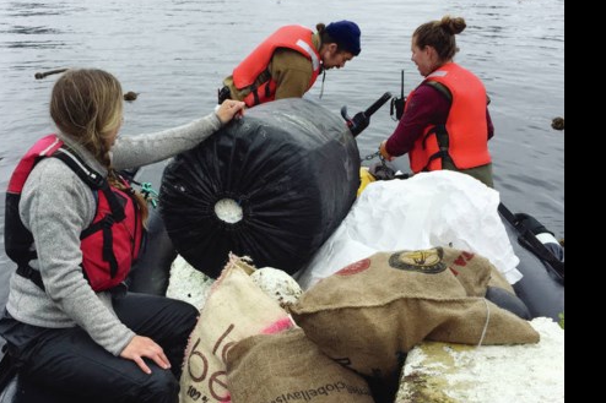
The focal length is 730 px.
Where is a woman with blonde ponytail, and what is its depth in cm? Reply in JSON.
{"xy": [92, 293], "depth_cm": 181.4}
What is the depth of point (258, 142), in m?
2.213
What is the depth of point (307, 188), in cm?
224.3
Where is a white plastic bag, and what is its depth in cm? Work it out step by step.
Location: (418, 224)
Edges: (298, 273), (497, 212)
Span in pixels = √((497 - 298)² + (273 - 212)²) = 208 px
Physical span ≈ 70.5 cm
Depth = focal length × physical span / span in pixels = 730 × 70.5 / 208 = 247.4 cm
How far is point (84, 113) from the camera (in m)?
1.815
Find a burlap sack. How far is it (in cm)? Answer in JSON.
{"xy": [211, 384], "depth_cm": 194.1}
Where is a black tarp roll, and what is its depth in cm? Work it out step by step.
Location: (263, 188)
Edges: (169, 237), (353, 139)
Span in pixels = √((353 - 169)² + (237 - 139)²) = 208 px
Physical span ≈ 66.1 cm
Depth = focal length × physical span / span in pixels = 730 × 66.1 / 208 = 232.0 cm
